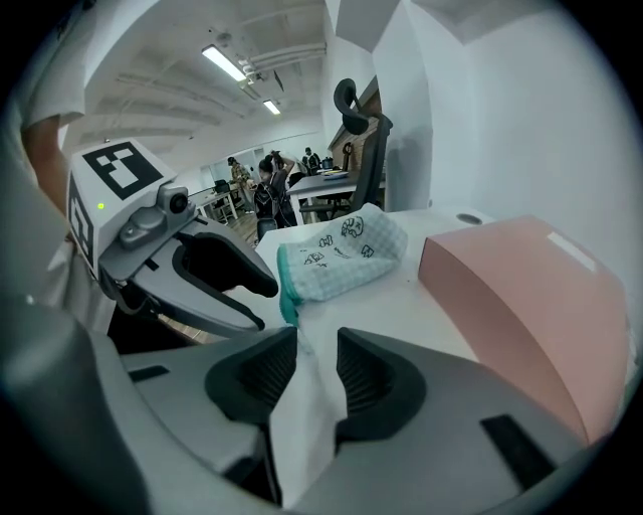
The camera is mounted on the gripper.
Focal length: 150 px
Prompt: Which is closer: the point at <411, 125>, the point at <343, 130>?
Response: The point at <411, 125>

Prompt: Which would the camera see as farther away: the point at <365, 304> or the point at <405, 264>?
Response: The point at <405, 264>

Prompt: Checking: how far is the point at <297, 217> from my camera right now in cm?
Response: About 114.2 centimetres

Prompt: Which one's nearer, the point at <430, 203> or the point at <386, 246>?
Response: The point at <386, 246>

